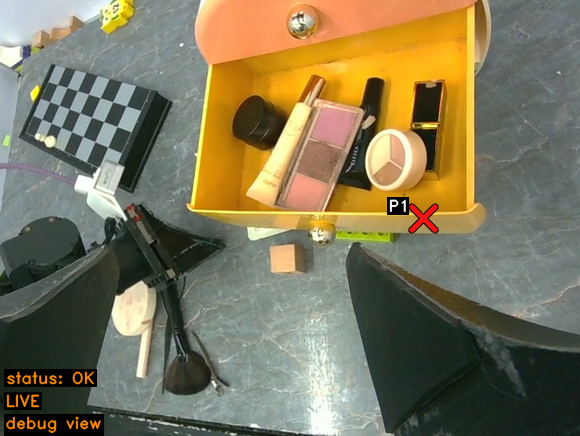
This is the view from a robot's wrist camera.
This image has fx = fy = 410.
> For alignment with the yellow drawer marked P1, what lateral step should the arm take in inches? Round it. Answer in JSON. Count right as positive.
{"right_in": 5}
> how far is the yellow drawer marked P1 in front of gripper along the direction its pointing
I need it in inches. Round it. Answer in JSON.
{"estimate_in": 3}
